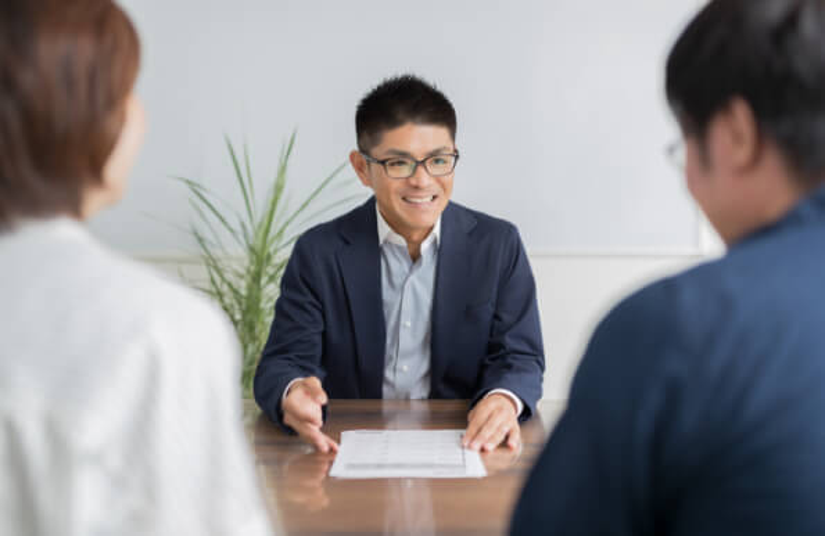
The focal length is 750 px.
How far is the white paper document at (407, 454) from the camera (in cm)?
147.9
